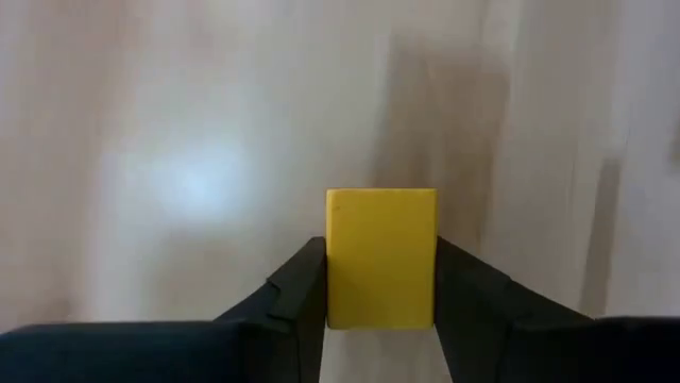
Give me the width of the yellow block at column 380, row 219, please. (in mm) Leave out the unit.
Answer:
28
